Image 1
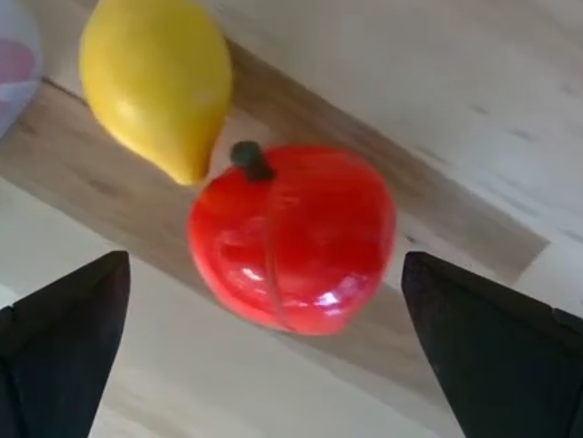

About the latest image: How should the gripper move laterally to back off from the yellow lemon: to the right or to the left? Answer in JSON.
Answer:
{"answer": "right"}
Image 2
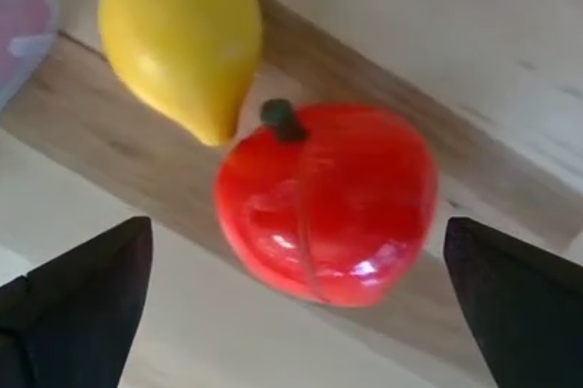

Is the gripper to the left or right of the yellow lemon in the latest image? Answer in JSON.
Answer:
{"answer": "right"}
